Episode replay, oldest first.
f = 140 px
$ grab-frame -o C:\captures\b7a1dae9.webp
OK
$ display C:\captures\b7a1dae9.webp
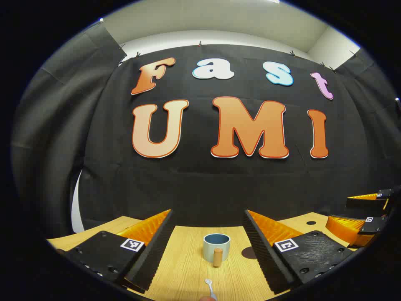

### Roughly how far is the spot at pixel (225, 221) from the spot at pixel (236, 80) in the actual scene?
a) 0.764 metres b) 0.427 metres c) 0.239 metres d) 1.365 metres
a) 0.764 metres

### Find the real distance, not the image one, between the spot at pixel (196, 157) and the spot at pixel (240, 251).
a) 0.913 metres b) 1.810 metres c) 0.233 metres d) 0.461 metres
d) 0.461 metres

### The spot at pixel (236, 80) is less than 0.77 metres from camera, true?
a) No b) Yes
b) Yes

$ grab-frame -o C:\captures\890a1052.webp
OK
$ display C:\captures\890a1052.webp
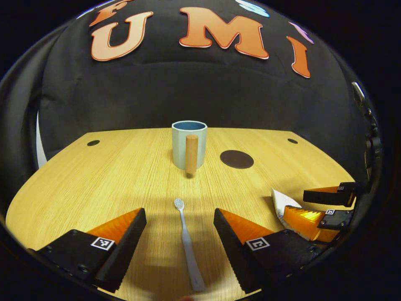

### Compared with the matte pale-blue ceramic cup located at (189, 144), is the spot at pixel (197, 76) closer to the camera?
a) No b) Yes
a) No

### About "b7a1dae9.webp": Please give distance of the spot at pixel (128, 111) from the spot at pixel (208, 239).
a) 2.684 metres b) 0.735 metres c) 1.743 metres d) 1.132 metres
b) 0.735 metres

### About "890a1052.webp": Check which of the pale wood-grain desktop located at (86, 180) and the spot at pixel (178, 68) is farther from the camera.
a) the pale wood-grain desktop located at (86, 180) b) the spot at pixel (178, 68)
b) the spot at pixel (178, 68)

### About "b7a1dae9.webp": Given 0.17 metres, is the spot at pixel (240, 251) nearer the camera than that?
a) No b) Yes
a) No

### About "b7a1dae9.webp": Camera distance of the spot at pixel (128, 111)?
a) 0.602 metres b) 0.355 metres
a) 0.602 metres

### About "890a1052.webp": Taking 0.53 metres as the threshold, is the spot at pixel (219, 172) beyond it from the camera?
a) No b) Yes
a) No

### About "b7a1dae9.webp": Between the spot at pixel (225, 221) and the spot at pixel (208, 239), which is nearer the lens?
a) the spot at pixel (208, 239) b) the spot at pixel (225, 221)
a) the spot at pixel (208, 239)

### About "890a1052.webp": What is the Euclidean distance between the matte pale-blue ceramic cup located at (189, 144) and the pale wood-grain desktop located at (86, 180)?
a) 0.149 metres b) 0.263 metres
b) 0.263 metres

